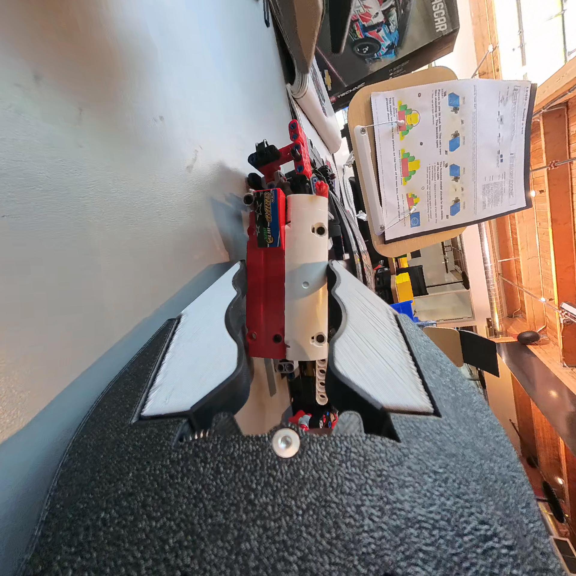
distance camera the spot at (573, 452)
Answer in cm. Answer: 337.5
Between the spot at (309, 230) and the spot at (340, 317), what's closest to the camera? Answer: spot at (340, 317)
What's nearer the camera in this picture, the spot at (129, 85) or the spot at (569, 175)? Answer: spot at (129, 85)
What's the depth to the spot at (26, 190), in cm? Answer: 7.2
Between the spot at (573, 452) and the spot at (309, 230), how far is it, in cm? Answer: 563.4
